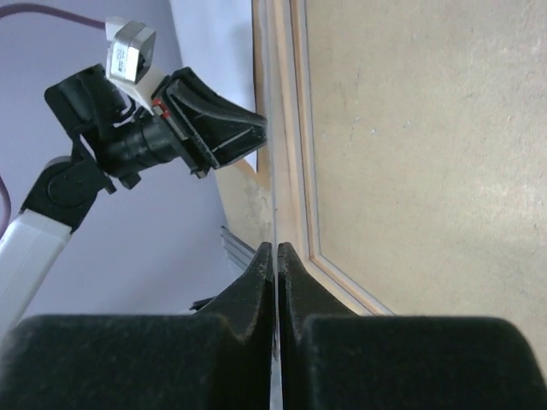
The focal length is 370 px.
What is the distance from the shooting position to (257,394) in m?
0.062

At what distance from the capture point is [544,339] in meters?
0.226

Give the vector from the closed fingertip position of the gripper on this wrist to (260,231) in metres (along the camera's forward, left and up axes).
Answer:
(0.476, 0.023, -0.026)

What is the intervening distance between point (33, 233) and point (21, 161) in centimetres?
33.8

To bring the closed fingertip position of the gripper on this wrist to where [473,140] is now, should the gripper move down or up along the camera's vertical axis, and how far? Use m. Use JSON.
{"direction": "up", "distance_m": 0.058}

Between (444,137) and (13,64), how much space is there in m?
0.680

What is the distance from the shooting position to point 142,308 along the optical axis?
2.614 feet

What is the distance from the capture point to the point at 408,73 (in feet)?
0.831

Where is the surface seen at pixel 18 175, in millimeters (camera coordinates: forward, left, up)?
(647, 443, 51)

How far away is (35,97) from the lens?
2.086ft

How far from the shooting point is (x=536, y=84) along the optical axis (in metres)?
0.185

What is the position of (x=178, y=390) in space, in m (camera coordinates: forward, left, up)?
(0.030, 0.008, -0.015)

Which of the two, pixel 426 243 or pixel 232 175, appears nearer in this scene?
pixel 426 243

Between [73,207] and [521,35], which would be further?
[73,207]

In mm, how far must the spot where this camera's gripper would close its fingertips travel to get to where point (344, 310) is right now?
70

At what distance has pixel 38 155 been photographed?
2.146 ft

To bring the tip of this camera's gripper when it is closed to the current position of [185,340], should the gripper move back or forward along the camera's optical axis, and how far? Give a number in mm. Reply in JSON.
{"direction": "back", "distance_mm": 117}

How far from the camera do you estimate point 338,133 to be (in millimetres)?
345

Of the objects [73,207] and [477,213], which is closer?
[477,213]

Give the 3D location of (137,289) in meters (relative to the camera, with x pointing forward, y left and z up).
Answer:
(0.784, 0.288, -0.180)

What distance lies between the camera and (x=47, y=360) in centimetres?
3.2

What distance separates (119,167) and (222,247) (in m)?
0.459

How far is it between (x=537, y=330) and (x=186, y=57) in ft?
2.068

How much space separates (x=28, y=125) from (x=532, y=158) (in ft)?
2.365

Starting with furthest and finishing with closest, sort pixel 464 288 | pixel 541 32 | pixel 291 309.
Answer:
1. pixel 464 288
2. pixel 541 32
3. pixel 291 309

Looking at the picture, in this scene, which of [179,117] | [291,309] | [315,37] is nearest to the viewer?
[291,309]

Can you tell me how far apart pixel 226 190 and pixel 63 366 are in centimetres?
69.0
